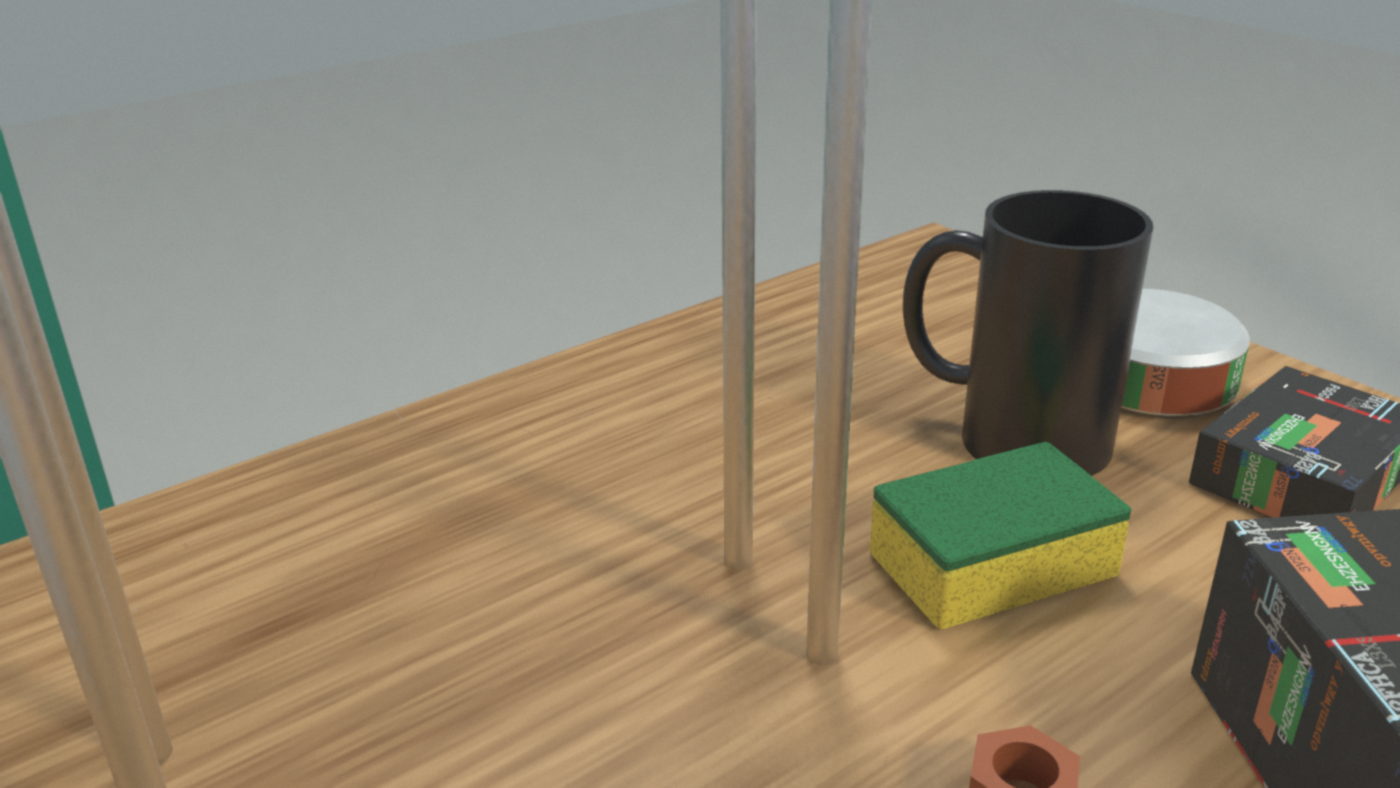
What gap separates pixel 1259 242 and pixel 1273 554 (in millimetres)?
2971

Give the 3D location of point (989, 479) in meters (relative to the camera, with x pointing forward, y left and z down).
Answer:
(0.496, -0.117, 0.035)

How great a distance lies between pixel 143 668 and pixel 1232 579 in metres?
0.36

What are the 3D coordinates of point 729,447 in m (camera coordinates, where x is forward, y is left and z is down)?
(0.475, -0.011, 0.021)

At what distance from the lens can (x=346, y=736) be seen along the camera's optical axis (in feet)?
1.39

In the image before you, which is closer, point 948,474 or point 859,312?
point 948,474

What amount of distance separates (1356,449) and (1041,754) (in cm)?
23.3

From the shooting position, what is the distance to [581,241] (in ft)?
10.31

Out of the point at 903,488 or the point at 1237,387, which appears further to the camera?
the point at 1237,387

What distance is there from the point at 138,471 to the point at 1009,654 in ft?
6.88

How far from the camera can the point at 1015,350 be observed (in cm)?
53.2

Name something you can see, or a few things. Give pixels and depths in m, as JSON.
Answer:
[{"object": "box", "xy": [1301, 448], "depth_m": 0.524}, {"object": "can", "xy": [1183, 357], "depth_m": 0.585}]

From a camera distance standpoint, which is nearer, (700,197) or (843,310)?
(843,310)

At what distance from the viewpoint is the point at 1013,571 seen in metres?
0.47

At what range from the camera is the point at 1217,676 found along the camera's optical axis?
0.42 m

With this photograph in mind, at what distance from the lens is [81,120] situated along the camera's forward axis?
4.15 metres

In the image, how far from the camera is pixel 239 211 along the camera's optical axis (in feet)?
11.06

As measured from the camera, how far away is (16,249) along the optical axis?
0.33m
